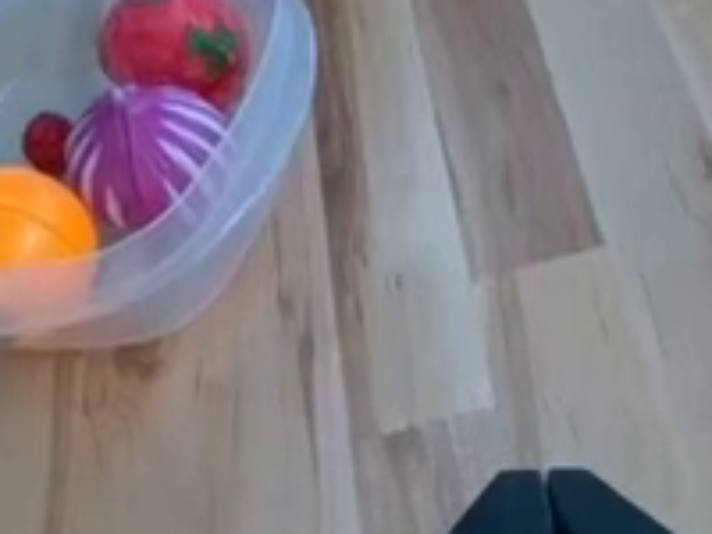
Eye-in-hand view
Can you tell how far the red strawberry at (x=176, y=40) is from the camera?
41 cm, roughly.
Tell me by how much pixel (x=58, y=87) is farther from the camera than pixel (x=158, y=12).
The gap is 7 cm.
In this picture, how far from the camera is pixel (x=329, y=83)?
Estimated at 45 cm.
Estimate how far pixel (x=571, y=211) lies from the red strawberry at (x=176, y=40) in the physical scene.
Around 15 cm, point to point.
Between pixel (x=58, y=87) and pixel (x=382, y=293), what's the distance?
Estimated: 19 cm.
